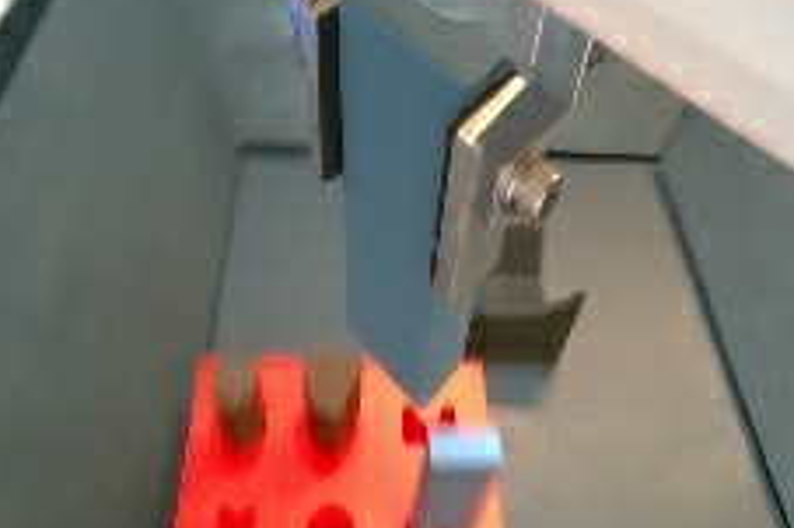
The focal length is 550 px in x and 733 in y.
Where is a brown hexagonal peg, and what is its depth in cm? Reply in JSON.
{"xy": [334, 375], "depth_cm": 38.1}
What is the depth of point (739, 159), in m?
0.576
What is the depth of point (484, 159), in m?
0.110
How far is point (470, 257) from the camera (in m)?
0.135
